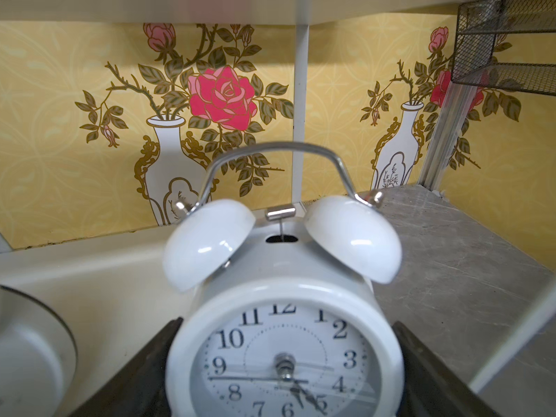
**How much farther from the camera is the spot at <433, 117> than the spot at <158, 116>? A rough figure will do. Write numbers in words.**
seventeen centimetres

**How much farther from the camera is the spot at <342, 51> than the spot at <152, 278>? A rough figure will do. Write numbers in words.**
twenty-seven centimetres

**What's the distance to the spot at <446, 17> from the camera position? A rough figure will do. Write numbers in words.**
forty-seven centimetres

**Checking: how far is the spot at <433, 117> from the spot at <152, 278>? A rough figure will do. Write numbers in words.**
seventy centimetres

**Straight-line distance, the spot at <233, 176> to the spot at <446, 17>? A rough figure will do. Write numbers in words.**
fifty-five centimetres

**The spot at <233, 176> is how far from the camera? A rough figure will do. Write numbers in words.**
fifty-three centimetres

